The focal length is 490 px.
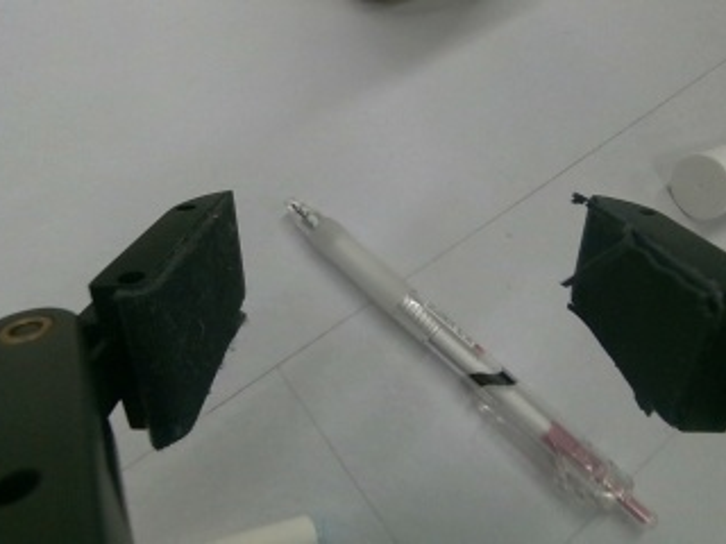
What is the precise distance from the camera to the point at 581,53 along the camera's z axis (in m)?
0.218

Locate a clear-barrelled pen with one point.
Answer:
[470, 370]

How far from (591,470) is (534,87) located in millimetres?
152

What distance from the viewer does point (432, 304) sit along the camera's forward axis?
0.166 m

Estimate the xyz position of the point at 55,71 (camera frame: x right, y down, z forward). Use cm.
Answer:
(-12.1, -7.9, 19.6)

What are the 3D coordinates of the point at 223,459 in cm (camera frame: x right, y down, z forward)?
(-4.1, 5.5, 14.5)

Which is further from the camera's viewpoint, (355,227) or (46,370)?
(355,227)

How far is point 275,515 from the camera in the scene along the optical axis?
140 mm

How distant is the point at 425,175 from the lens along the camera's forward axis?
18.7 cm

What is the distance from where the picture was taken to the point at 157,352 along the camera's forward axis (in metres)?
0.076

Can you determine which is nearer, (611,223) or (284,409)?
(611,223)

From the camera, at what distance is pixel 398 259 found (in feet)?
0.568

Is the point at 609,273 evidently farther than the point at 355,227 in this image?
No

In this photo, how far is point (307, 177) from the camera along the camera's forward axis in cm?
18.4

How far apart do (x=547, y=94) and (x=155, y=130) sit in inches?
6.31

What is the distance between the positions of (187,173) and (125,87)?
0.049 m

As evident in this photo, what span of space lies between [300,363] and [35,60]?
0.538ft

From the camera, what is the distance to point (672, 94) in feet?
0.695
